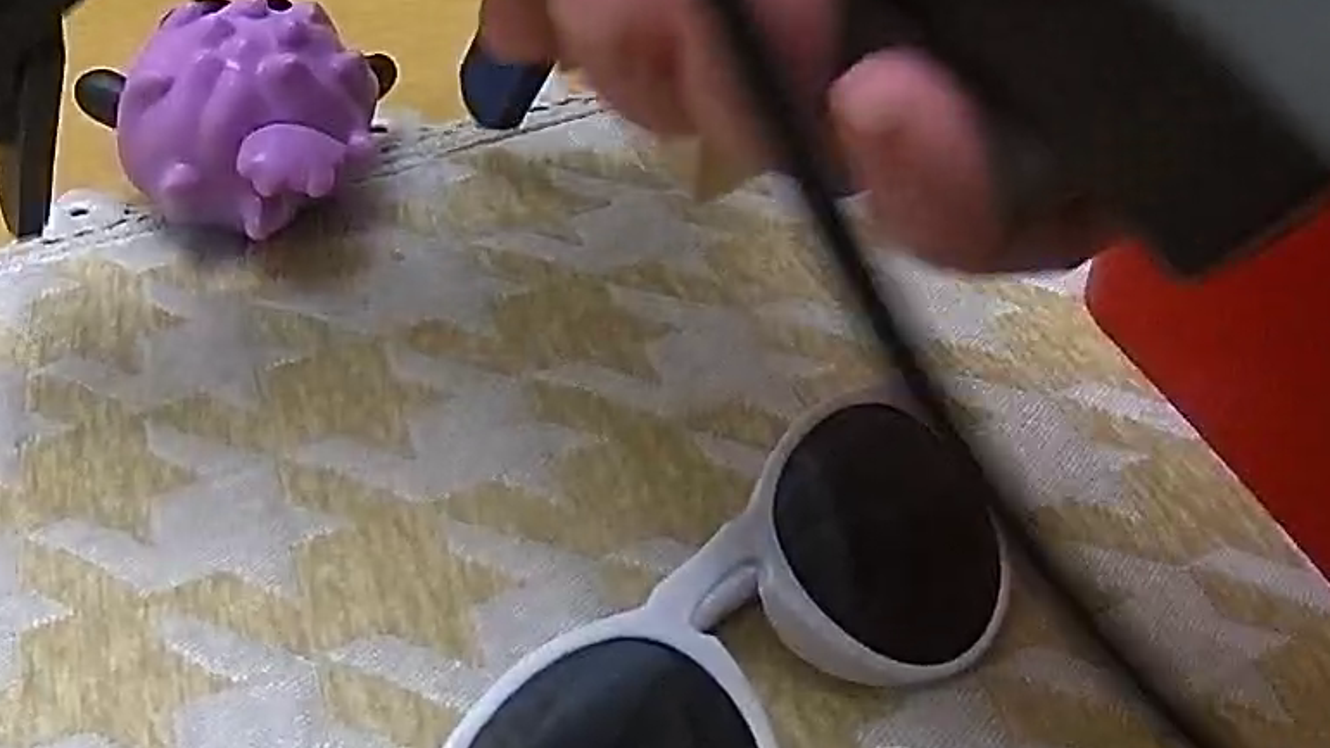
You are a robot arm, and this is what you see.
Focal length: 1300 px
Q1. What distance is the toy at pixel [247, 109] from the camera at? Tell me briefly.
A1. The toy at pixel [247, 109] sits about 9.1 inches away.

Q2. Before I do anything, I need to know how wide the toy at pixel [247, 109] is. Tell me briefly.
A2. 1.9 inches, roughly.

